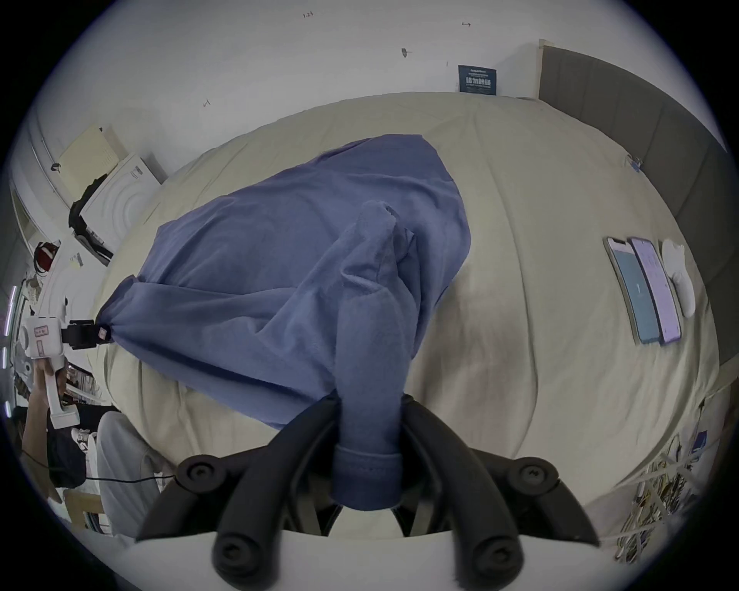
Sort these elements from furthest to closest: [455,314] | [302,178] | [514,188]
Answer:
[302,178] > [514,188] > [455,314]

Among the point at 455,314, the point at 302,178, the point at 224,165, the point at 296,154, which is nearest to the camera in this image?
the point at 455,314

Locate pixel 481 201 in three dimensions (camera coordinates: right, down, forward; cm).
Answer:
(13.0, -11.0, 21.8)

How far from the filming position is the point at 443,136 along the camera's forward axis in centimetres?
30.7

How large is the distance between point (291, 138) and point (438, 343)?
0.58 m

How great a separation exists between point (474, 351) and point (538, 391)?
6.5cm

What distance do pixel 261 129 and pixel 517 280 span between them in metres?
0.98

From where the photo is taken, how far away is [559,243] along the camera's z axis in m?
0.18

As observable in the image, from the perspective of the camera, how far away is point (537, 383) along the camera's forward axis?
12.8 centimetres

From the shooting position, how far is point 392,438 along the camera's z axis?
7.4 cm

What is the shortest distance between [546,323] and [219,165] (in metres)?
0.84

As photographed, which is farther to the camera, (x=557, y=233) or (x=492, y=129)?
(x=492, y=129)

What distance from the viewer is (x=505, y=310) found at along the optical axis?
0.523 ft

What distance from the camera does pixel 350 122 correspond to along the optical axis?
1.389 feet

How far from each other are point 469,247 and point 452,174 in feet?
0.42

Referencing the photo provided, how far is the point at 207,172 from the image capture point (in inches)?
19.92

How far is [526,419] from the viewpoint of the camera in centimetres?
11.8

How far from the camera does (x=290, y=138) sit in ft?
1.47

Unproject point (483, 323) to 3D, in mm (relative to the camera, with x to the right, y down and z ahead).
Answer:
(91, 22, 159)

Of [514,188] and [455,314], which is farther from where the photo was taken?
[514,188]

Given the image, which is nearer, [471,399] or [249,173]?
[471,399]

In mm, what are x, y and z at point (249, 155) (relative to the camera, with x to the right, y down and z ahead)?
(-329, -383, 458)

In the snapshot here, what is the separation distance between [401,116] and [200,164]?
0.85 meters
